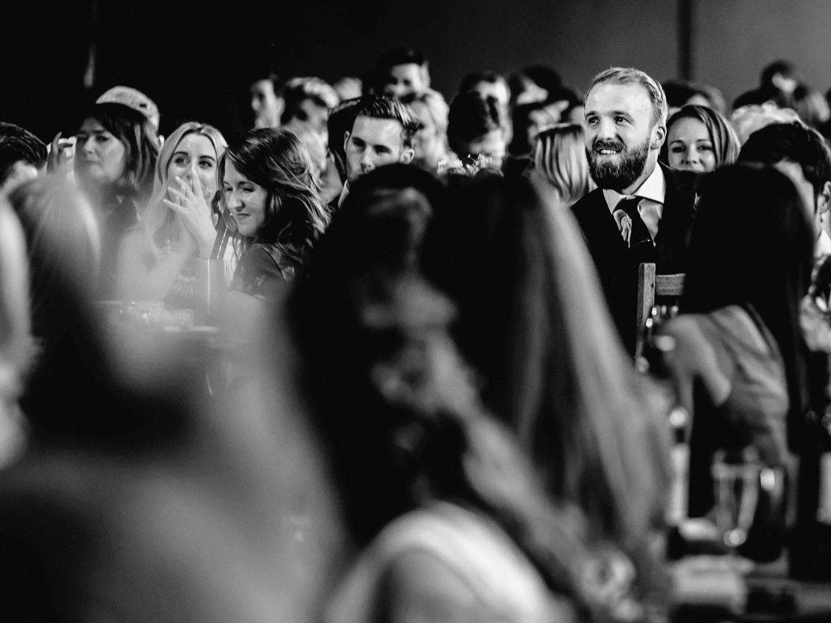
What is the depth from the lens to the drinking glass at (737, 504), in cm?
539.1
